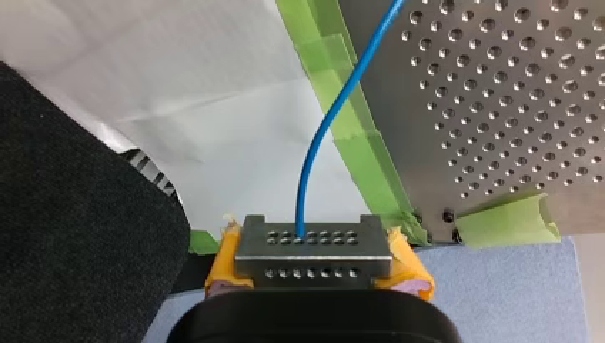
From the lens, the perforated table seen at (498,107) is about 0.316 m away.
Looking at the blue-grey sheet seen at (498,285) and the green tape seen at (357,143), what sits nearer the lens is the green tape.
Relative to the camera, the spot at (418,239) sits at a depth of 0.441 m.
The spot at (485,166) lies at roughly 0.358 m from the camera.
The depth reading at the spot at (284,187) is 0.454 m.
